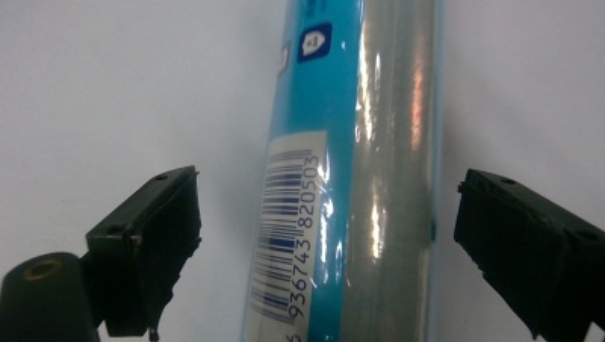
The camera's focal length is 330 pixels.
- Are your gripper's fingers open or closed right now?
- Open, with a gap between them
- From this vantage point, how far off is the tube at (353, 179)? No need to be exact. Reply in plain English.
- Around 90 mm.
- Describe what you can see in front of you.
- A long, shiny package with a blue side and a silvery-grey side lies on a plain pale surface, with a white barcode label on the blue part. Two black gripper fingers are positioned on either side of it. The package runs out of view at the top and bottom of the picture.
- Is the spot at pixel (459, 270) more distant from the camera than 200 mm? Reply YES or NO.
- NO
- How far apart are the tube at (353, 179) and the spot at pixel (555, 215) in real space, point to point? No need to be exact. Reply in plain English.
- That's roughly 45 mm.
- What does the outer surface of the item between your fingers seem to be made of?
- Shiny plastic film or wrap
